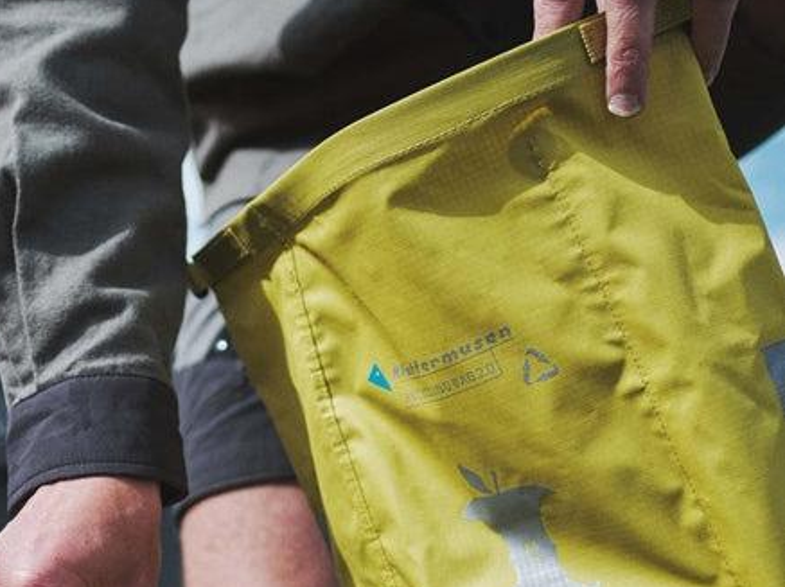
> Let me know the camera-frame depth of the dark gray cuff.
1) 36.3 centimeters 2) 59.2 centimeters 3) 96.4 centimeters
3
